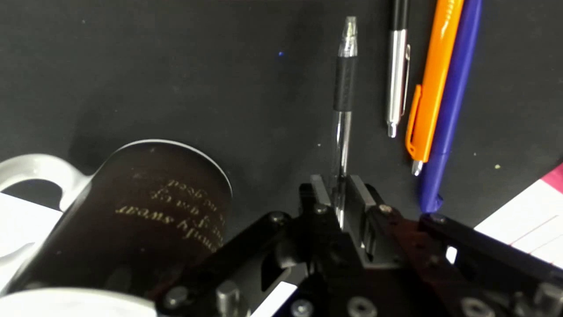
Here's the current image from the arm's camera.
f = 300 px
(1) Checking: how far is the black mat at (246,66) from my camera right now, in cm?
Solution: 15.5 cm, roughly.
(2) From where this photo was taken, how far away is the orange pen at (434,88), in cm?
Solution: It's about 15.4 cm away.
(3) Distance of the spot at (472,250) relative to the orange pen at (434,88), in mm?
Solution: They're about 86 mm apart.
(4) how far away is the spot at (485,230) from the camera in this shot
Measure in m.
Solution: About 0.231 m.
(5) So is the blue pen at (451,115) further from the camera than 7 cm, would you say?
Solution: Yes
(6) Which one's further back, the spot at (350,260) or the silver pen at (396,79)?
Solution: The silver pen at (396,79), I'd say.
